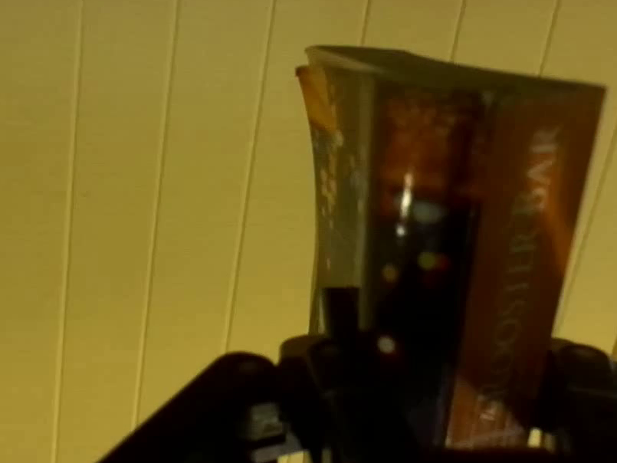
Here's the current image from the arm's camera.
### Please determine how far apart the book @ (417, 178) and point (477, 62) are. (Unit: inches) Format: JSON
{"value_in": 17.2}

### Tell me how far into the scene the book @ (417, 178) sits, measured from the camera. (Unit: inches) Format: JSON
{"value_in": 4.5}

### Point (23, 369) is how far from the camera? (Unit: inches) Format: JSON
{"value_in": 22.4}

